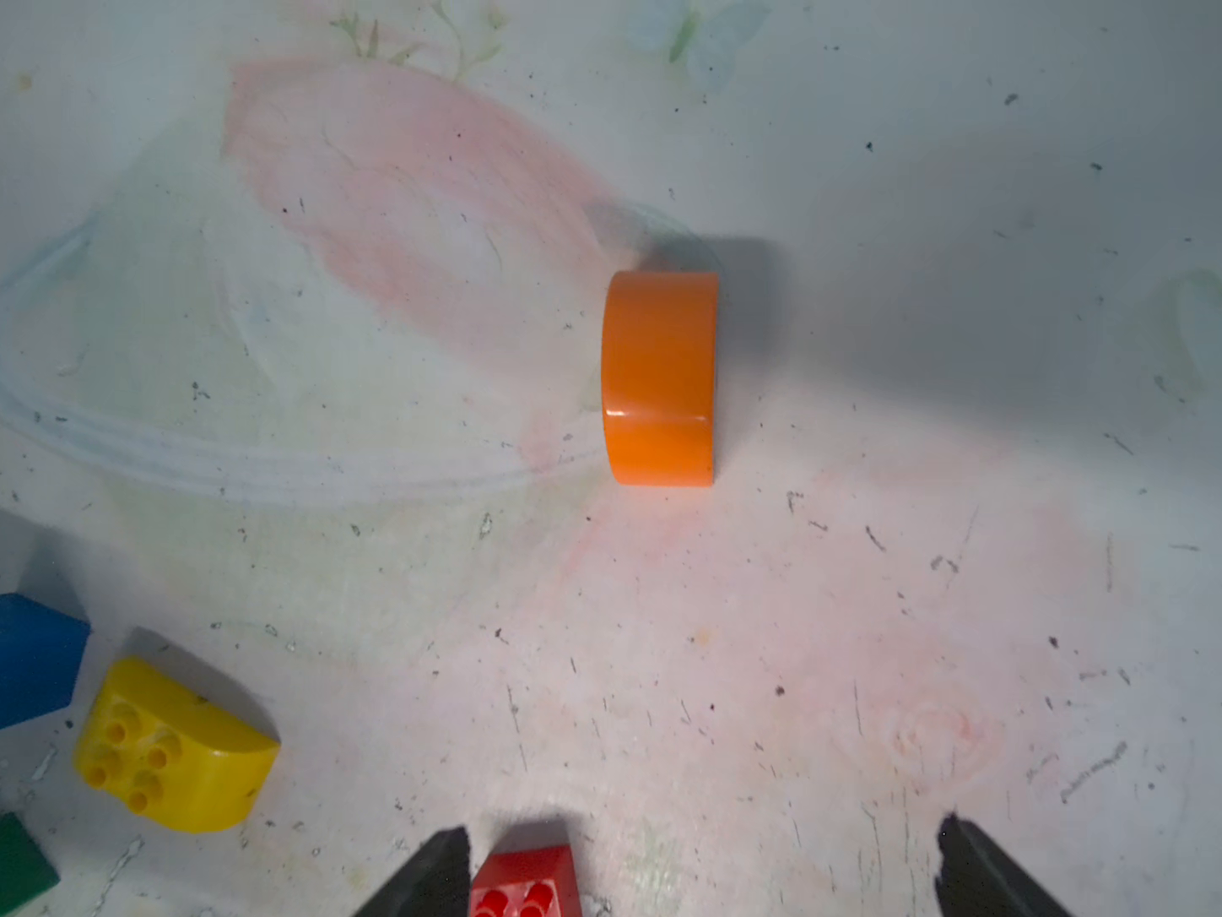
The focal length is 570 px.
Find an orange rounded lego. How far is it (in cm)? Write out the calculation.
Pixel: (660, 376)
Endpoints: (600, 377), (714, 381)
Span in pixels = sqrt((714 - 600)^2 + (381 - 377)^2) = 114 px
Physical span ≈ 3.3 cm
Distance from the camera = focal length * physical span / span in pixels = 570 * 3.3 / 114 = 16.5 cm
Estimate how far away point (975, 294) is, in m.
0.203
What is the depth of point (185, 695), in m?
0.214
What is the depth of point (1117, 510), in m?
0.204
